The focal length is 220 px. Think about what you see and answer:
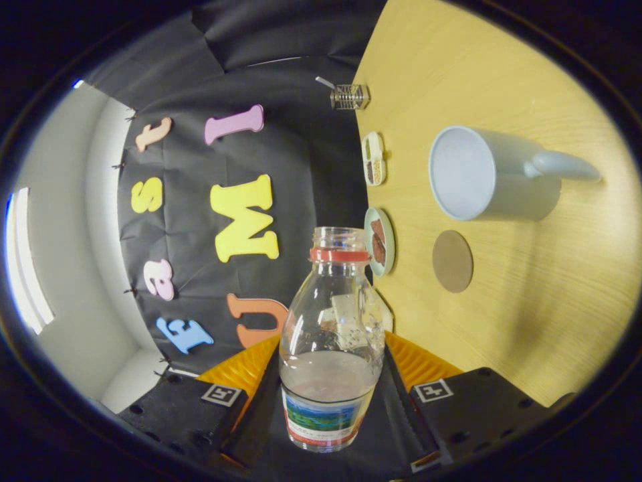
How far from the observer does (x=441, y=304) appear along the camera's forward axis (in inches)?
11.54

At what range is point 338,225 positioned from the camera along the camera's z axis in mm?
806

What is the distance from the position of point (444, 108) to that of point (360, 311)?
0.308 m

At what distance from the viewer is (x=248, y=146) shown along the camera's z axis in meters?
0.773

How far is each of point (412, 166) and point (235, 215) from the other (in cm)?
68.0

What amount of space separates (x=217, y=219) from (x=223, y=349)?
69.6 centimetres

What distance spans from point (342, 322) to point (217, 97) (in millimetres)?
1185

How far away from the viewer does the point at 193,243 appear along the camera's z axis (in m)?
0.809

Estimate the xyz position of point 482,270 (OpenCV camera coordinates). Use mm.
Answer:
(188, 38, 197)

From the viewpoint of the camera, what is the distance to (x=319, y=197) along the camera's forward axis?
2.619ft

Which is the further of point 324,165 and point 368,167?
point 324,165

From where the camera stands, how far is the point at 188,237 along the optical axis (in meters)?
0.807

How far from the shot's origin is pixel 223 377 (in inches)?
2.81

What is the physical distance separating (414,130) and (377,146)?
177 mm

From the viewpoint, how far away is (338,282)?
0.100m

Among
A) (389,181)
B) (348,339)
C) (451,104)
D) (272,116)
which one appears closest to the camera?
(348,339)

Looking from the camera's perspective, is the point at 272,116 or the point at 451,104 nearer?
the point at 451,104

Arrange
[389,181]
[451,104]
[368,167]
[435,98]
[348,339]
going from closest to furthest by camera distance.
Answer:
[348,339] < [451,104] < [435,98] < [389,181] < [368,167]

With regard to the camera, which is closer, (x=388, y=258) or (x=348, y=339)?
(x=348, y=339)

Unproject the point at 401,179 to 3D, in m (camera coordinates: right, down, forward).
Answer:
(0.166, -0.146, 0.408)

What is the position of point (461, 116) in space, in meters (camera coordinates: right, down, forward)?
(0.171, -0.177, 0.175)

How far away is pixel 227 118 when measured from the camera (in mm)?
742

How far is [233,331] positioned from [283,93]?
1.254 meters
